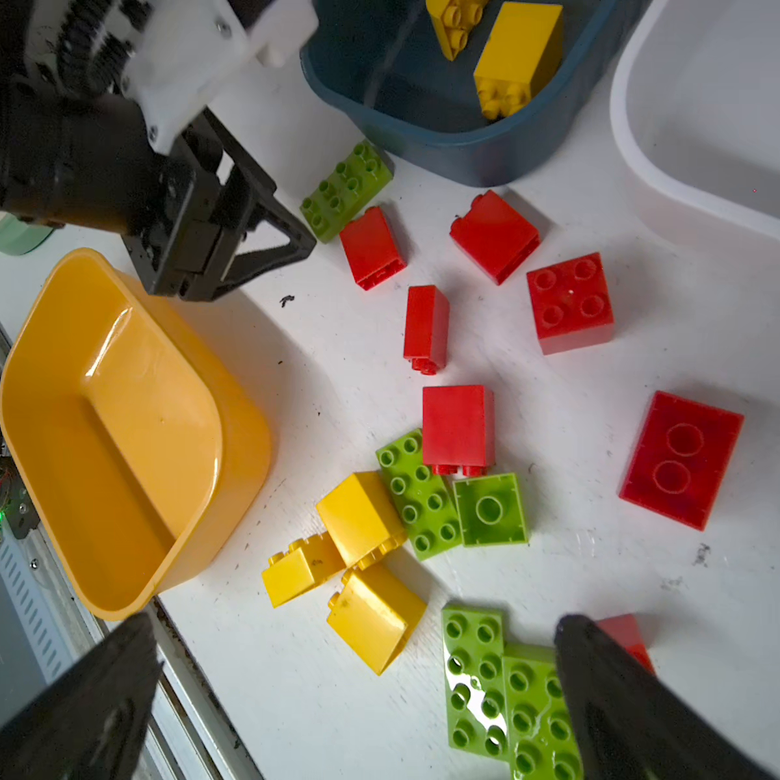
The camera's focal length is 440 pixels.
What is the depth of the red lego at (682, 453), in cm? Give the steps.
Real span ≈ 4.8 cm
Edges: (661, 513), (700, 403)
Apparent span = √((700 - 661)² + (513 - 403)²) = 117 px
Depth = focal length · real span / apparent span = 440 · 4.8 / 117 = 18.1 cm
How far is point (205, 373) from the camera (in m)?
0.28
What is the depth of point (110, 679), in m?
0.08
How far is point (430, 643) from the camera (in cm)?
24.7
